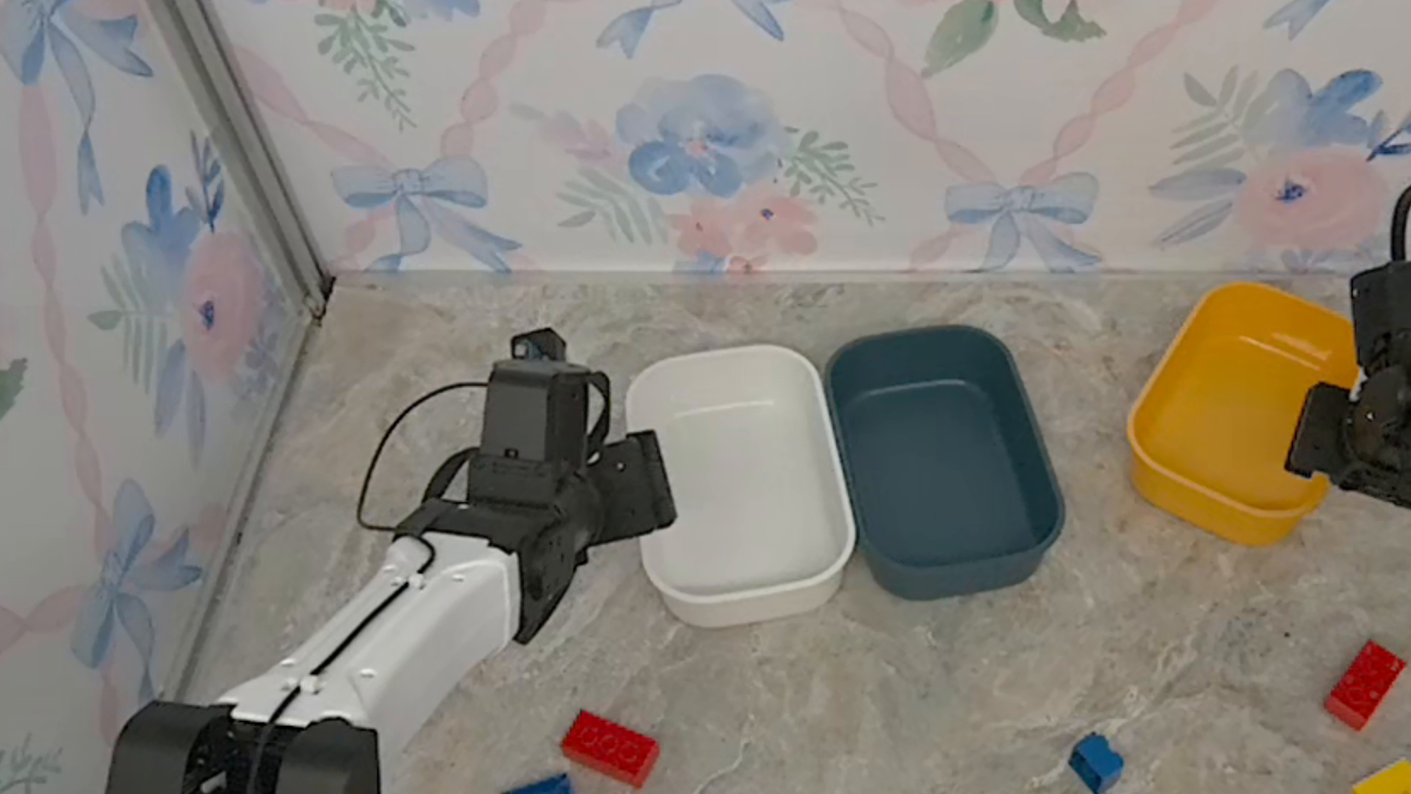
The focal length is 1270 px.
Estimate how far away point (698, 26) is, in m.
1.062
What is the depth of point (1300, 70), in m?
1.096
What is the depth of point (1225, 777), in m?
0.923
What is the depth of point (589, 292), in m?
1.222
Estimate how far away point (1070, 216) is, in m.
1.219
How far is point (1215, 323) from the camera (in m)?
1.122
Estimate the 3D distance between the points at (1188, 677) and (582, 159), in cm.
68.7
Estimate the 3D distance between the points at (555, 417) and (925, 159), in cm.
54.8
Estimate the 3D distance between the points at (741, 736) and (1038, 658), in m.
0.234
